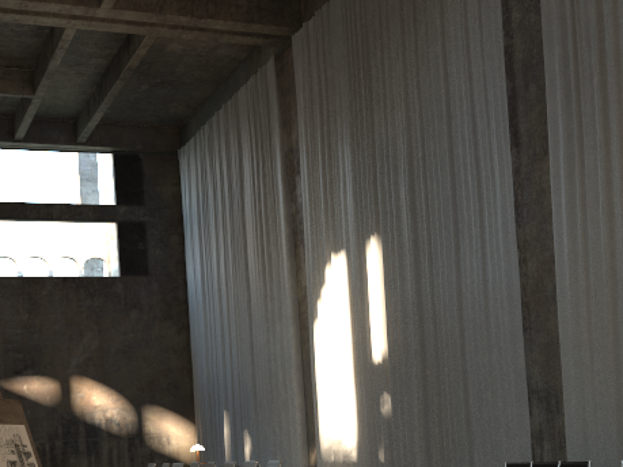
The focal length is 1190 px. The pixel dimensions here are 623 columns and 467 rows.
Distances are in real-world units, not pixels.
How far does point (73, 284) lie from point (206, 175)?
4.59m

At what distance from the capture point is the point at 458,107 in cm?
1650

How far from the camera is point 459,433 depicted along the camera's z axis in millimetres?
16239

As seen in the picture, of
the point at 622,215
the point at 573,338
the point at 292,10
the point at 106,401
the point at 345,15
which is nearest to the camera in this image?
the point at 622,215

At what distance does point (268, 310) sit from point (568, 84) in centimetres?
1159

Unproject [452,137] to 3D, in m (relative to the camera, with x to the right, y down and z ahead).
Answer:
(1.95, -1.31, 16.69)

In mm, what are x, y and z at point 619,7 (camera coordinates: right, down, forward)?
(3311, -2421, 12984)

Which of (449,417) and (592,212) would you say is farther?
(449,417)

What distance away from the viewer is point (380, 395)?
1883cm

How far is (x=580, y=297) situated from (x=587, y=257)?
51 centimetres

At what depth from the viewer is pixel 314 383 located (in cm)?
2177

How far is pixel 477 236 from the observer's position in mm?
15896

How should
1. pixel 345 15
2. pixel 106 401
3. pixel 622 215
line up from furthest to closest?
pixel 106 401, pixel 345 15, pixel 622 215

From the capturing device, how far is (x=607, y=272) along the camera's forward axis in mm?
12892

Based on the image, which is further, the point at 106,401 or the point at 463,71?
the point at 106,401

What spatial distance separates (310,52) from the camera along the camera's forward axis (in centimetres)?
2204

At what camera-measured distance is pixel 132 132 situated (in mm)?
31070

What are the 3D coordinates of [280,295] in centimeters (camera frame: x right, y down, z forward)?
(-60, 121, 2363)

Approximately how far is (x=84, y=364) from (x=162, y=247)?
3.55 metres

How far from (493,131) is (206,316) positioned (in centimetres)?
1444

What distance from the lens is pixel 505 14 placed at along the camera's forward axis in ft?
51.4

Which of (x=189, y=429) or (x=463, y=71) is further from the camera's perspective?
(x=189, y=429)

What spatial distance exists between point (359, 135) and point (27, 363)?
1308 cm
